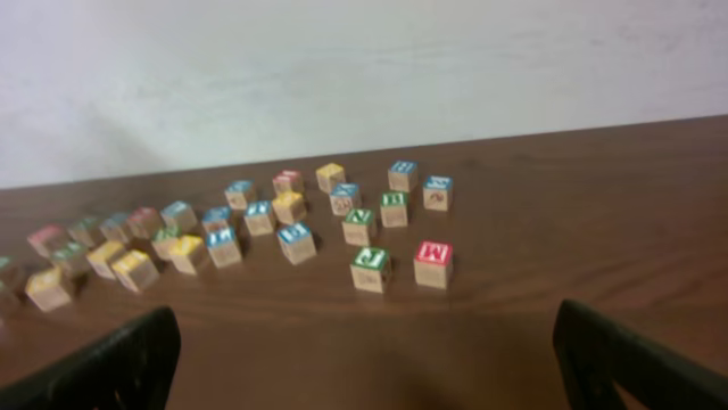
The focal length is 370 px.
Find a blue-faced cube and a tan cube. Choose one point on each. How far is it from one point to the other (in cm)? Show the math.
Blue-faced cube: at (294, 235), depth ≈ 40.0 cm
Tan cube: at (134, 269), depth ≈ 40.0 cm
Offset across the image ≈ 17.8 cm
Depth offset = 40.0 - 40.0 = 0.0 cm
Distance = sqrt(offset across the image^2 + depth offset^2) = sqrt(17.8^2 + 0.0^2) = 17.8 cm
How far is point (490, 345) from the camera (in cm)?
28.9
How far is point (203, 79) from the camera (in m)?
0.576
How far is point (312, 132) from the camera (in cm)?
61.3
